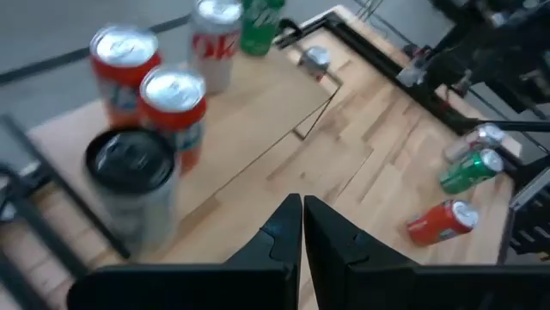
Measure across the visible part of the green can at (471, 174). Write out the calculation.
Real size ≈ 6.3 cm
Opposite edges: (464, 157), (476, 184)
Size in the image = √((476 − 464)² + (184 − 157)²) = 30 px
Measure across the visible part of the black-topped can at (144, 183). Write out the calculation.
Real size ≈ 5.1 cm
Opposite edges: (104, 204), (179, 166)
Size in the image = √((179 − 104)² + (204 − 166)²) = 84 px
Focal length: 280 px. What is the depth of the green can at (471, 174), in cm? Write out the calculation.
Depth = focal length × real size / size in the image = 280 × 6.3 / 30 = 58.8 cm
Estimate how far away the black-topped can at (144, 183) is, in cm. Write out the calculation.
Depth = focal length × real size / size in the image = 280 × 5.1 / 84 = 17.0 cm
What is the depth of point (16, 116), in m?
1.294
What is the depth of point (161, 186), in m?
0.174
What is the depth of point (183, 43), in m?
1.808
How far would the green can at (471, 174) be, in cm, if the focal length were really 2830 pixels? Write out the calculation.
Depth = focal length × real size / size in the image = 2830 × 6.3 / 30 = 594.3 cm
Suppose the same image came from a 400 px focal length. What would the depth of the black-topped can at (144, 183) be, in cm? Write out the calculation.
Depth = focal length × real size / size in the image = 400 × 5.1 / 84 = 24.3 cm
